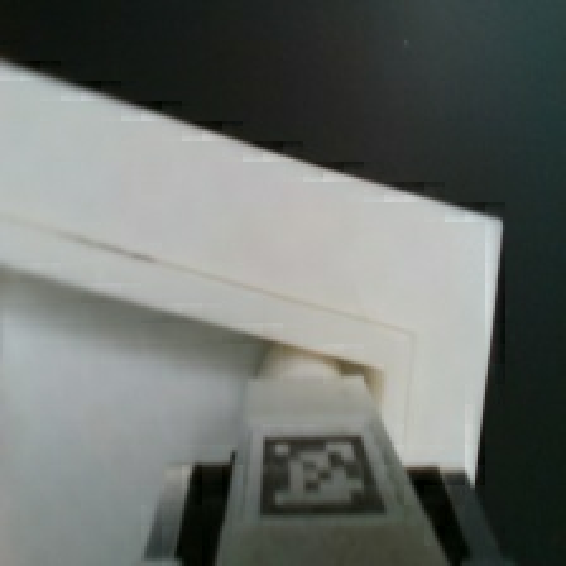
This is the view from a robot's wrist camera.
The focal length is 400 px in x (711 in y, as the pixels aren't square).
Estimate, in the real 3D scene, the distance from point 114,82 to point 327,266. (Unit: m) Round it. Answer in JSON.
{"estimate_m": 0.08}

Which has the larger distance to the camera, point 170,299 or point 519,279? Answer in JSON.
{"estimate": "point 519,279"}

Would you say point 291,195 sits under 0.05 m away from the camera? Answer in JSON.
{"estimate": false}

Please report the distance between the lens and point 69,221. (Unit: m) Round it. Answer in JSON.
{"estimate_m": 0.10}

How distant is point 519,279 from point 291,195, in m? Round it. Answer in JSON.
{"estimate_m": 0.08}

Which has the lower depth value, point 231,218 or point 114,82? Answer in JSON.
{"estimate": "point 231,218"}

